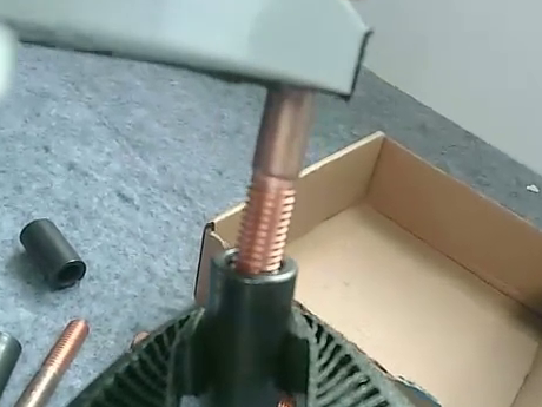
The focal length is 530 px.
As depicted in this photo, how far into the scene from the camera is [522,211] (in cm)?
40.0

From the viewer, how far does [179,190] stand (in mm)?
330

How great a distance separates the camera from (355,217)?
34.3 cm

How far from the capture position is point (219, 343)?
109 millimetres

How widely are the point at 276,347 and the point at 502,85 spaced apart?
41.9cm

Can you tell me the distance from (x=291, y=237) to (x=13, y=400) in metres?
0.162

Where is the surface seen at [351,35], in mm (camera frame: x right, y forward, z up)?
(14, 91, 28)

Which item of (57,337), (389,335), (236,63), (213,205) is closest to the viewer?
(236,63)

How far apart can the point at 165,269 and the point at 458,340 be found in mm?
160

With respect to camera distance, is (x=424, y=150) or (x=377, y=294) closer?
(x=377, y=294)

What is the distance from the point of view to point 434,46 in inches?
19.32

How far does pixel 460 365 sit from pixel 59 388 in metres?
0.190

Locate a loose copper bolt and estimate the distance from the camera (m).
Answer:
[32, 395], 0.200 m

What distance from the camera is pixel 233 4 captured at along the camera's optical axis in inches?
2.68

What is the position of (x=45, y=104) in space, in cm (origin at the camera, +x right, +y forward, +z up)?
(-15.5, 37.2, 6.8)

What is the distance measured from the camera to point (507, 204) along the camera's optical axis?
15.86 inches

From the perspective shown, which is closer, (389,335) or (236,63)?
(236,63)

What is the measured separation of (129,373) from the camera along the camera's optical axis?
9.7cm

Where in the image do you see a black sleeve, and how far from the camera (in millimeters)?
[244,333], 106 millimeters
